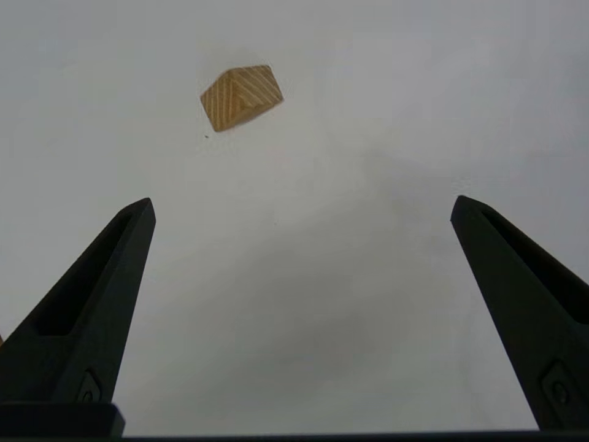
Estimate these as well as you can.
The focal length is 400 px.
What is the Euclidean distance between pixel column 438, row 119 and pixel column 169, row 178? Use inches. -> 6.8 inches
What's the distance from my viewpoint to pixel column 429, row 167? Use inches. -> 9.8 inches
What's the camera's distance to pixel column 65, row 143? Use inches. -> 9.9 inches
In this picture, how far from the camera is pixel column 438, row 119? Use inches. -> 9.8 inches
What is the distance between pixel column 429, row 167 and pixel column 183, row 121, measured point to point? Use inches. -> 6.2 inches
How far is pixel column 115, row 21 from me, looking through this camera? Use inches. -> 9.7 inches
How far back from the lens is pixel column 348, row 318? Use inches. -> 10.1 inches
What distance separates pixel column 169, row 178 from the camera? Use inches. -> 9.9 inches
